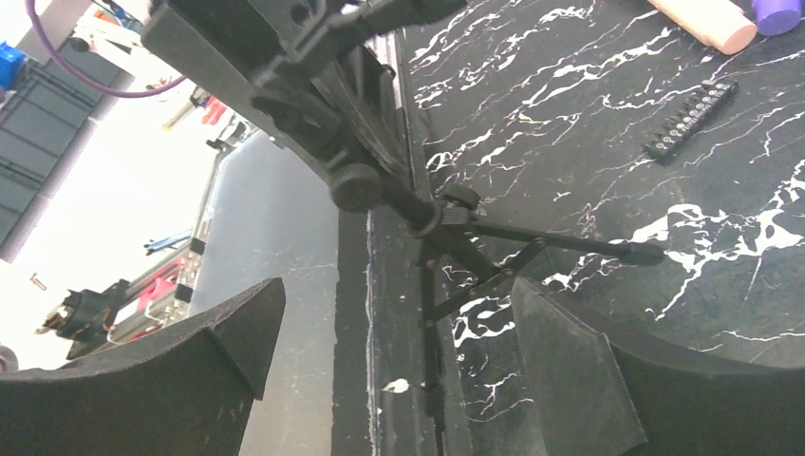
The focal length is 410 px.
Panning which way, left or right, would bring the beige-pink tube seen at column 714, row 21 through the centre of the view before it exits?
right
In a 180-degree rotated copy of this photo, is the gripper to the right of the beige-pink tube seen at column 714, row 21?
yes
